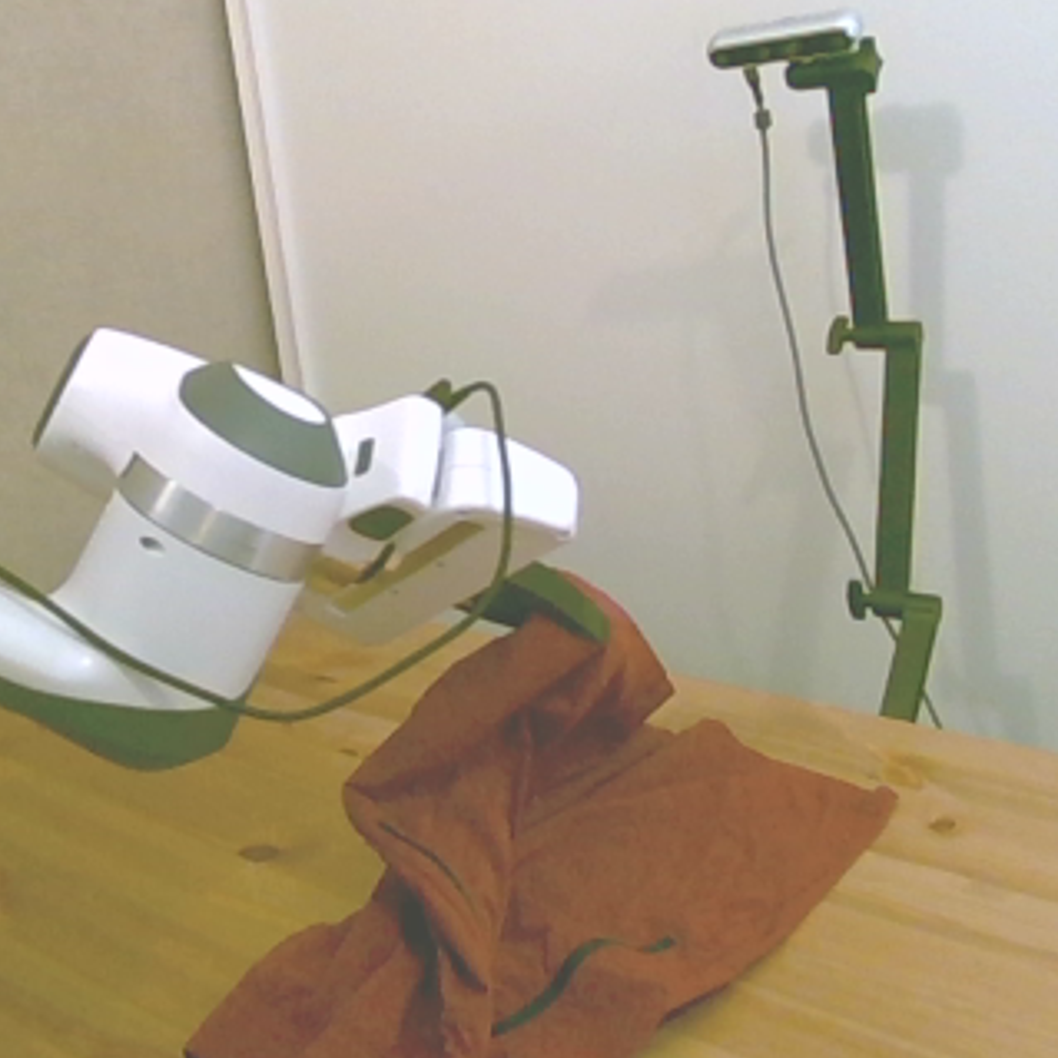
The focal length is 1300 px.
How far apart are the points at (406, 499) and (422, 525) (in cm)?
3.1
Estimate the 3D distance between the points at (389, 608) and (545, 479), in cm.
14.6
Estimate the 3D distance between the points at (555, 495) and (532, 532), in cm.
2.3
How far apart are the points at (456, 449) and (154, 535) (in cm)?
17.1
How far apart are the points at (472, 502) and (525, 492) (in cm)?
2.9
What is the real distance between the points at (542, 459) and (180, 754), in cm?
23.2
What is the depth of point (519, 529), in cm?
65.8
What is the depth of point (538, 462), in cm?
65.7
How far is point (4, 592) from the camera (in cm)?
55.3
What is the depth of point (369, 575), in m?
0.691
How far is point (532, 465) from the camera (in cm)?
65.3
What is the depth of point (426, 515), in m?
0.643
